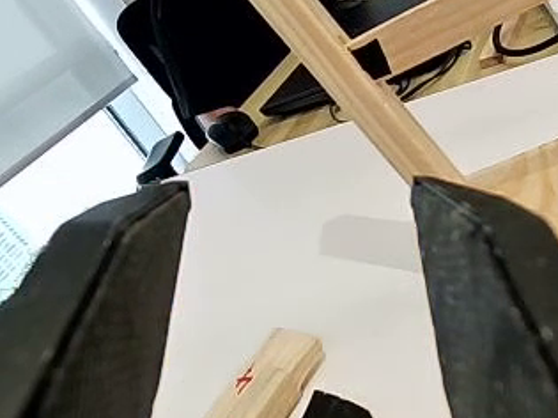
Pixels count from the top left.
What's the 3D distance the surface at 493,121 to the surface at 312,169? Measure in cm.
Approximately 17.6 cm.
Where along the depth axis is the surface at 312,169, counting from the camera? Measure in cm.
The camera is 51.4 cm from the surface at 312,169.
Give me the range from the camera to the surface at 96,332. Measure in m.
0.066 m.
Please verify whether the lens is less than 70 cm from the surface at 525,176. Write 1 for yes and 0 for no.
1
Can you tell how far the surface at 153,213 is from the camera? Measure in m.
Depth: 0.082 m.
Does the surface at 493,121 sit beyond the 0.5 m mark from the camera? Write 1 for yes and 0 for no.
0
